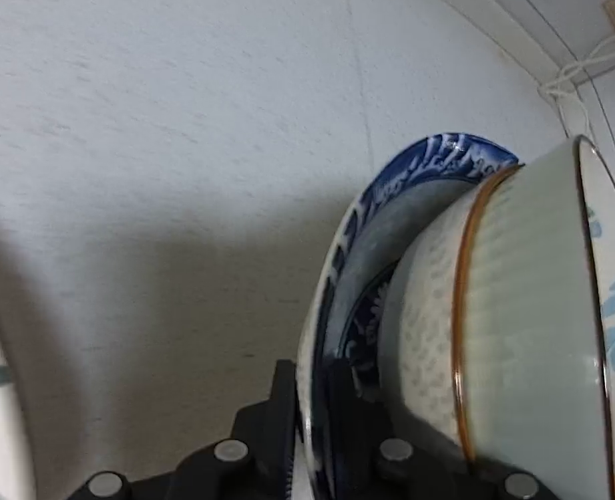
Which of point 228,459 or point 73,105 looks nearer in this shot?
point 228,459

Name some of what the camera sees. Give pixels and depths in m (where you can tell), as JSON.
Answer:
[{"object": "blue-patterned plate", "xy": [354, 227]}, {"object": "pale green bowl", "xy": [521, 314]}, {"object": "white counter", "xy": [119, 79], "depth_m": 0.185}]

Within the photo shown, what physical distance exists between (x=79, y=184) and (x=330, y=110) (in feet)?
0.556

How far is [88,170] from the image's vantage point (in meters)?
0.169

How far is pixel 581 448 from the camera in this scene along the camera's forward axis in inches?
2.64

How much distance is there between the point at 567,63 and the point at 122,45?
0.698 m

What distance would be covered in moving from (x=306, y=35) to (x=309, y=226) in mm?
148

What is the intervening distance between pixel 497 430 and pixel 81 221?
175mm

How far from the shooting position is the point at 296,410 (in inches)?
3.82

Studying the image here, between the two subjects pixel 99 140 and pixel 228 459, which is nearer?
pixel 228 459

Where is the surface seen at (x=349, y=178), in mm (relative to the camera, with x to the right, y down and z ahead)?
(27, -46, 262)

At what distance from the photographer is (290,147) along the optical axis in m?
0.240

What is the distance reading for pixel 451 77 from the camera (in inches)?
15.20

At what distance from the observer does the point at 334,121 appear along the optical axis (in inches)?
10.50

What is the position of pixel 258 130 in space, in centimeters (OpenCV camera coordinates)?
(-2.8, -6.9, 22.9)

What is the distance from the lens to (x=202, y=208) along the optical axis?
19.9 cm

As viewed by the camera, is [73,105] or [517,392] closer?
[517,392]

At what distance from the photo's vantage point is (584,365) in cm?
7.0
